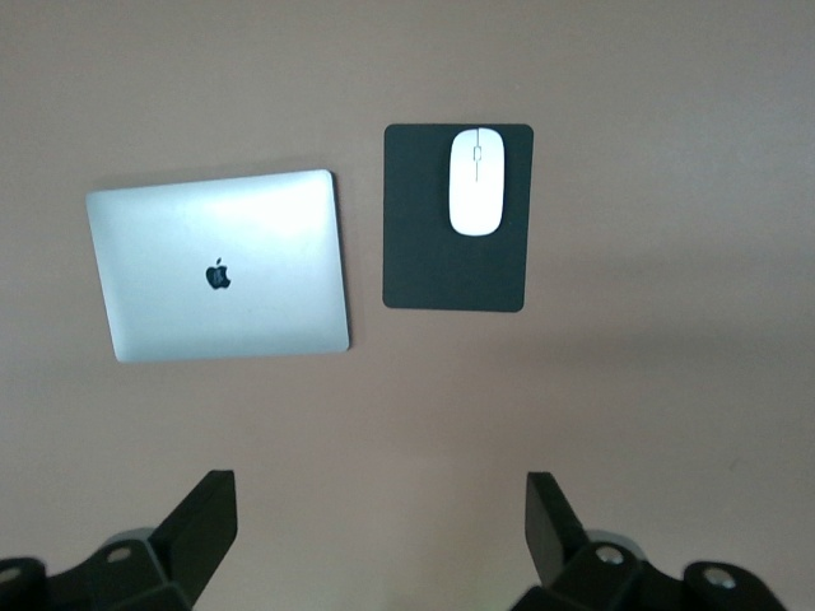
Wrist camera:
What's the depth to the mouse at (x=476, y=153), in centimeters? 52.8
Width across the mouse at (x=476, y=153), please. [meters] 0.058
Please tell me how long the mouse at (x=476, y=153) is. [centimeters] 11.4
